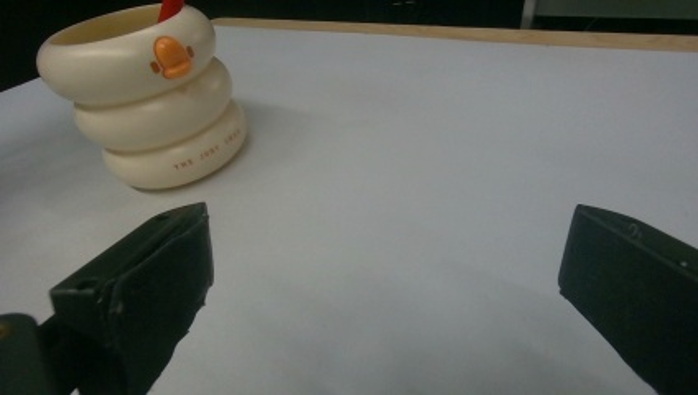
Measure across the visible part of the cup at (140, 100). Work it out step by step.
Physical span ≈ 9.6 cm
Edges: (77, 123), (225, 70)
Span in pixels = √((225 − 77)² + (123 − 70)²) = 157 px
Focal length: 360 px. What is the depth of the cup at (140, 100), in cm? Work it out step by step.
Depth = focal length × physical span ÷ span in pixels = 360 × 9.6 ÷ 157 = 22.0 cm
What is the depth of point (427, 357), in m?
0.14
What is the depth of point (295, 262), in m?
0.19
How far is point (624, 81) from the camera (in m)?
0.27
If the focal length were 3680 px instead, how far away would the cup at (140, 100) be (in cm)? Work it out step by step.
Depth = focal length × physical span ÷ span in pixels = 3680 × 9.6 ÷ 157 = 225.0 cm
